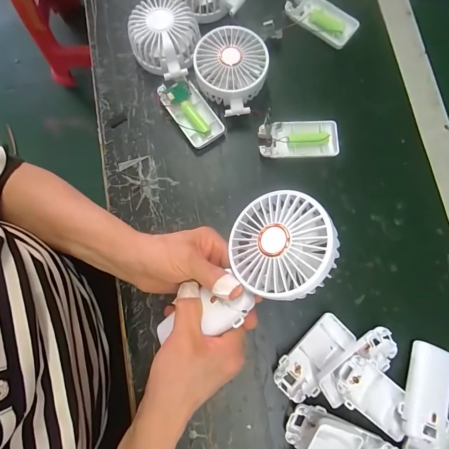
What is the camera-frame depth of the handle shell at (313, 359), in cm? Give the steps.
Edges: (353, 334), (289, 399)
Real span across the view ~ 9.7 cm
Apparent span = sqrt((353 - 289)**2 + (399 - 334)**2) = 91 px
Focal length ~ 300 px
Depth = focal length * real span / apparent span = 300 * 9.7 / 91 = 32.0 cm
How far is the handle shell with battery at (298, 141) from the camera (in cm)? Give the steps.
Edges: (258, 137), (338, 134)
Real span across the view ~ 9.8 cm
Apparent span = sqrt((338 - 258)**2 + (137 - 134)**2) = 80 px
Depth = focal length * real span / apparent span = 300 * 9.8 / 80 = 36.8 cm
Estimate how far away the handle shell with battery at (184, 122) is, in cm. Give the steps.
Edges: (162, 83), (207, 146)
Real span across the view ~ 9.4 cm
Apparent span = sqrt((207 - 162)**2 + (146 - 83)**2) = 77 px
Depth = focal length * real span / apparent span = 300 * 9.4 / 77 = 36.6 cm
